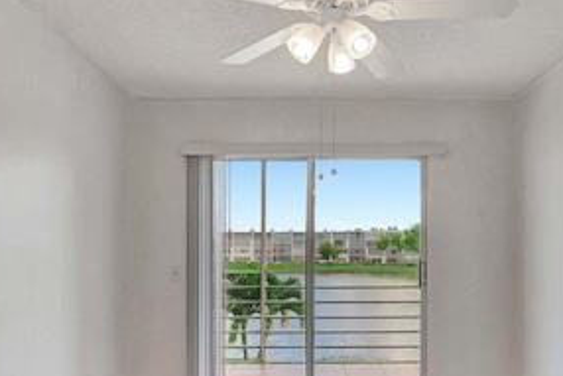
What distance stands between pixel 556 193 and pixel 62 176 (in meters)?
2.85

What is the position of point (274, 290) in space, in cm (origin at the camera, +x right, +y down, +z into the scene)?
(-4, 78, 438)

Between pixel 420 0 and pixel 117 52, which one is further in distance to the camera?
pixel 117 52

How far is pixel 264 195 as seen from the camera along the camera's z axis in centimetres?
446

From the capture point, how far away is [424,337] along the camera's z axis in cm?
419

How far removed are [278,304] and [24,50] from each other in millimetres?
2384

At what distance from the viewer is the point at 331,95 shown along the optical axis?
14.0 feet

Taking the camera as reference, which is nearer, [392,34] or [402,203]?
[392,34]

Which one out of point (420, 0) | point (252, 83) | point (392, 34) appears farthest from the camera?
point (252, 83)

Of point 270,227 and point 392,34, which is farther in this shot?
point 270,227

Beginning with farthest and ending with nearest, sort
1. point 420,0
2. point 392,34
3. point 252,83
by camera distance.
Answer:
point 252,83
point 392,34
point 420,0

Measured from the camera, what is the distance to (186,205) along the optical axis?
4336mm

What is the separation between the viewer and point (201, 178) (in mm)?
4368

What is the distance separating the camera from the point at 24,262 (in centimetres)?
277

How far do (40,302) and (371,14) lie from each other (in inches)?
79.9

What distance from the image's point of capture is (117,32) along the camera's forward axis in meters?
3.19

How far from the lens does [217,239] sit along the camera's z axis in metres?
4.39

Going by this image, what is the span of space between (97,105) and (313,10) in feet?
6.80

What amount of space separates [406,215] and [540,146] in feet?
3.42

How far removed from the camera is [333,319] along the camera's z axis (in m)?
4.31

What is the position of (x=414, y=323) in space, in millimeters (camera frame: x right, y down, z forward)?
(991, 1013, 4255)

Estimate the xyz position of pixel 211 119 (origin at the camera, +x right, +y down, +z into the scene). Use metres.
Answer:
(-0.49, -0.48, 4.41)

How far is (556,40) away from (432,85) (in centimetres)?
95
